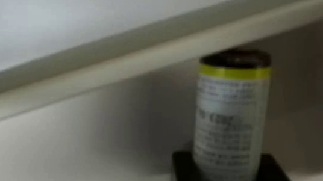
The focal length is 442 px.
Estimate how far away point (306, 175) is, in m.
0.186
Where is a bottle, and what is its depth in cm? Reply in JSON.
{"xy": [230, 118], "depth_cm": 14.6}
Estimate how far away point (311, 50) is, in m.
0.169
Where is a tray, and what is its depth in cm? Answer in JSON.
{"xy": [95, 72], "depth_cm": 14.5}
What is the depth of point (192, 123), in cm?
17.3
